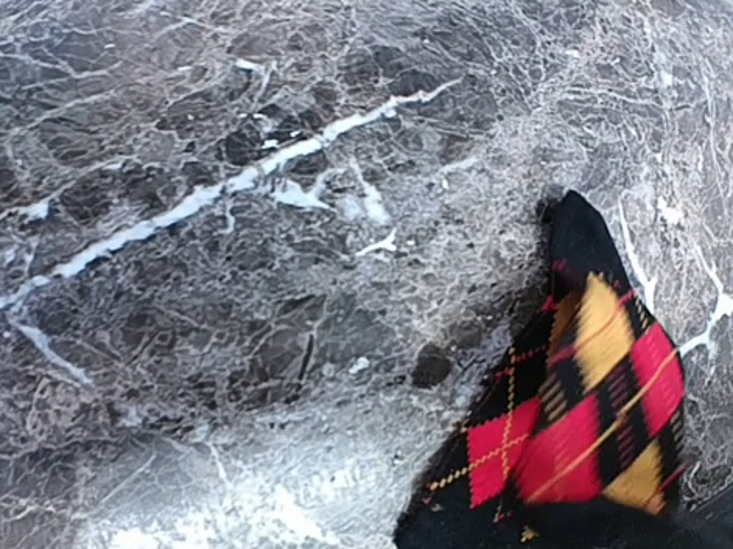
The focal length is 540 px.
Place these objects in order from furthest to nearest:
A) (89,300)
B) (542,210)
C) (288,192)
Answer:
(542,210) > (288,192) > (89,300)

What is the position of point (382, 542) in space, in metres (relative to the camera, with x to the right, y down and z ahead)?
(0.006, 0.106, 0.195)

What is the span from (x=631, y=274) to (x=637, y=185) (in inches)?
1.79

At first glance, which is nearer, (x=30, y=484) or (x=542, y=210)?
(x=30, y=484)

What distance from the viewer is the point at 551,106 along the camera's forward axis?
0.755 feet

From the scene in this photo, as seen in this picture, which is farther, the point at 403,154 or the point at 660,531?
the point at 403,154

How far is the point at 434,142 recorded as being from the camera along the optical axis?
0.211 m

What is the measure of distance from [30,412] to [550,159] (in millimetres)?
236

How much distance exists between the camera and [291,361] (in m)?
0.190

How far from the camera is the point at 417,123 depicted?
210 millimetres

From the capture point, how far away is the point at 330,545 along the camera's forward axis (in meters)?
0.189

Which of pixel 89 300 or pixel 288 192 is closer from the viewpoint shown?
pixel 89 300

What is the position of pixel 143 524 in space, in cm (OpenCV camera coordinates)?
(-8.2, 9.1, 17.0)

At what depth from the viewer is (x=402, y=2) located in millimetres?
212

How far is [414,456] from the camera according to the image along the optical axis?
201 millimetres

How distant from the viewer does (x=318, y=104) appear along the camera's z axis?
0.199 metres

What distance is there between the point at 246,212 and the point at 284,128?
0.035m

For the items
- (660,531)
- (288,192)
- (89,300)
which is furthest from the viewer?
(288,192)

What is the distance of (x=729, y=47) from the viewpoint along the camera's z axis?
281 millimetres

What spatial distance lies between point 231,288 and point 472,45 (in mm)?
147

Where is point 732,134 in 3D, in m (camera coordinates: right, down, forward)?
(0.226, -0.091, 0.272)

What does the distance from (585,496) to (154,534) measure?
0.540 ft

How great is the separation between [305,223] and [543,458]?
129 millimetres
